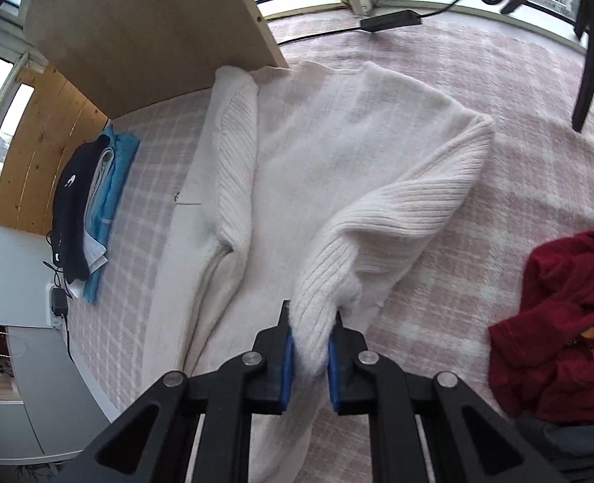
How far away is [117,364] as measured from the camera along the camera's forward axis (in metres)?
0.29

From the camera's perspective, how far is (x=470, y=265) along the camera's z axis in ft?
0.45

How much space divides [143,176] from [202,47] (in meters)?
0.20

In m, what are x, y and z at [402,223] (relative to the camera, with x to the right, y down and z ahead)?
(0.051, -0.009, 0.120)

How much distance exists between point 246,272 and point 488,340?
0.19 metres

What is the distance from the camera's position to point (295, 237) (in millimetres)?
195

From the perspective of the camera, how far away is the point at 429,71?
166 mm

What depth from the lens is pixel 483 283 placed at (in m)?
0.13

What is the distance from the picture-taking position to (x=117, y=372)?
29.0cm

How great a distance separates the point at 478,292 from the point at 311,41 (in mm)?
289

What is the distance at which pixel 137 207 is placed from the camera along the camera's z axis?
30.6 cm

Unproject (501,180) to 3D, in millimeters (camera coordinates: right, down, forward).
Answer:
(139, -42, 134)

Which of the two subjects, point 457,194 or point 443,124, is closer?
point 457,194

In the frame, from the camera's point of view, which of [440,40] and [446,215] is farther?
[440,40]

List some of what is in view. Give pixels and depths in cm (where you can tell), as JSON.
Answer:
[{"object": "crumpled red garment", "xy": [562, 318]}, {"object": "sweater", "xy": [351, 161], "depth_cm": 18.5}, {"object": "wooden board", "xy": [149, 22]}]

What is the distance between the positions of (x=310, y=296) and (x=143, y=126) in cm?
42.0

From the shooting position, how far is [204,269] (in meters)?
0.21

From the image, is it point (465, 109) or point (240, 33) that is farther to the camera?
point (240, 33)
